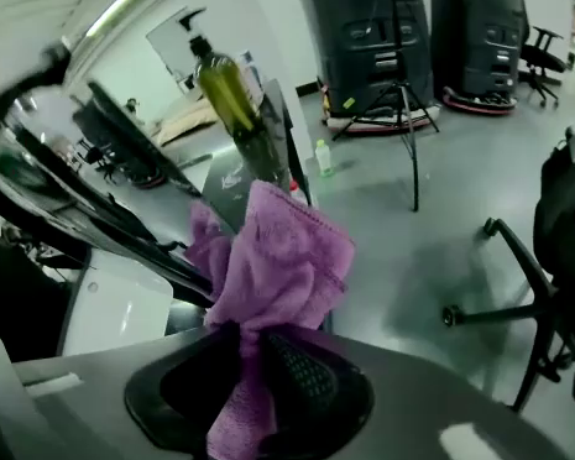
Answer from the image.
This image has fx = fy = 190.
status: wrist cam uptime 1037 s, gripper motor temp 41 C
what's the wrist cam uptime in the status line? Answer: 1037 s
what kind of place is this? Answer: An indoor workspace or lab
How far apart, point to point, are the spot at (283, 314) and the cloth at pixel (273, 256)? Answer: 3.5 centimetres
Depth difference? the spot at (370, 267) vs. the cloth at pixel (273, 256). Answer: 53.6 centimetres
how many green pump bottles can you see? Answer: There is one green pump bottle.
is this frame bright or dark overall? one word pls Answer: Bright
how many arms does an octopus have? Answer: An octopus has eight arms.
